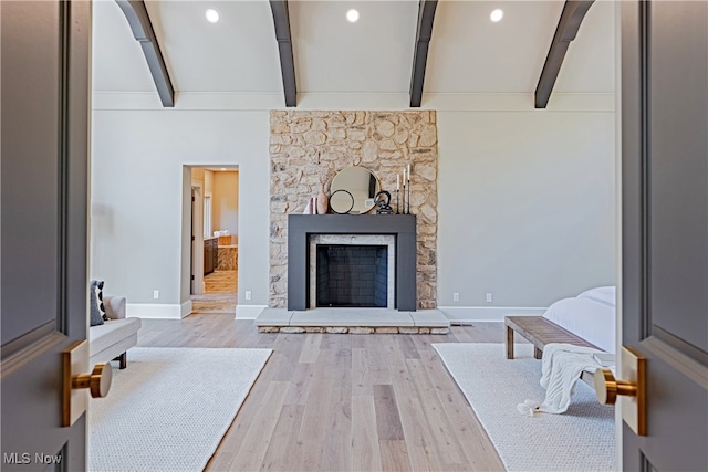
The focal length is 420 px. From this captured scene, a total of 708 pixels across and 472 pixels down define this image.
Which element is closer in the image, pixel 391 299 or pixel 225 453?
pixel 225 453

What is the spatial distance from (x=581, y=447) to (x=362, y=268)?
3.82 metres

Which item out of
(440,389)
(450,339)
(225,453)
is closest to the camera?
(225,453)

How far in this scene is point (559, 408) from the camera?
115 inches

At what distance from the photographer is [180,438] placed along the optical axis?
102 inches

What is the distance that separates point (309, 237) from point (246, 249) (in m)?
0.93

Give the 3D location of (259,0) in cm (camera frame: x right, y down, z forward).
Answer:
(-108, -268, 481)

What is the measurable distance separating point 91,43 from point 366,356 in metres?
3.80

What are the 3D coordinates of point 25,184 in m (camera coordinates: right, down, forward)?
(-0.50, -0.08, 0.64)

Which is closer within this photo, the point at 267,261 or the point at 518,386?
the point at 518,386

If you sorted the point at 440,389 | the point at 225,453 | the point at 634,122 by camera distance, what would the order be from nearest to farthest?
1. the point at 634,122
2. the point at 225,453
3. the point at 440,389

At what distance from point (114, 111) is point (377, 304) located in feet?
15.0

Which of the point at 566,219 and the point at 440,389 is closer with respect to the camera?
the point at 440,389

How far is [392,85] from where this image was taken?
570 cm

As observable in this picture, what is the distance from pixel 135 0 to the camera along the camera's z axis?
4641 mm

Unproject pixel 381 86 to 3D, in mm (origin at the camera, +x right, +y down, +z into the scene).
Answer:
(367, -2020, 5723)

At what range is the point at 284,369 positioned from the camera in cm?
388

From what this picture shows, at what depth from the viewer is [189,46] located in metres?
5.30

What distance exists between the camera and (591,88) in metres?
5.74

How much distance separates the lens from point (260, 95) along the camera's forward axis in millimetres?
5852

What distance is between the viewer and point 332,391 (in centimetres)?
334

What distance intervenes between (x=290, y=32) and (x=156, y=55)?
1719 millimetres

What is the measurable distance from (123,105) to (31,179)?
20.1ft
